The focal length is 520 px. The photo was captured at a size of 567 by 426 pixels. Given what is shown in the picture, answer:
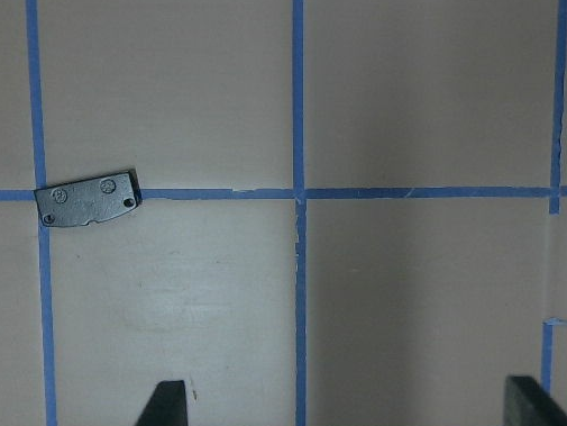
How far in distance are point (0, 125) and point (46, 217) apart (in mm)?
95

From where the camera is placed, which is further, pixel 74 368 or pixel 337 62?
pixel 74 368

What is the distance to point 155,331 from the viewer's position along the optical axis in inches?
19.89

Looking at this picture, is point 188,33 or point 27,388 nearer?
point 188,33

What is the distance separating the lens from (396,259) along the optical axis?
49.3 centimetres

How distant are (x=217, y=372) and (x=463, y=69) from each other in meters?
0.370

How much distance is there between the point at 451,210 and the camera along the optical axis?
0.487 meters

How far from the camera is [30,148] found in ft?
1.598

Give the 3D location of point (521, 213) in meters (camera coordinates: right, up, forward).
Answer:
(0.227, 0.000, 0.486)

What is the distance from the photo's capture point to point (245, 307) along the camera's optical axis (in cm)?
50.1

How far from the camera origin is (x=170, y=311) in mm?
503

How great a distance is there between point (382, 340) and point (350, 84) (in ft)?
0.803

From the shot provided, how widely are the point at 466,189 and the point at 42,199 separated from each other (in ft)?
1.292

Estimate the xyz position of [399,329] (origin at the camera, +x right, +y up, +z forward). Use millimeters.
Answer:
(112, -113, 501)

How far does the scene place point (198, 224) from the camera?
1.617ft

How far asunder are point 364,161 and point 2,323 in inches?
14.80

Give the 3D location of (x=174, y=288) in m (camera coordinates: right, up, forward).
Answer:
(-0.103, -0.071, 0.500)

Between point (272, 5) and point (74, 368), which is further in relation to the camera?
point (74, 368)

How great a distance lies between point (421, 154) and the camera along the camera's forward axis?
18.97 inches

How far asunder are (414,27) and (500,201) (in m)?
0.182

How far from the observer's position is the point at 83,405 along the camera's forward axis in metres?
0.515
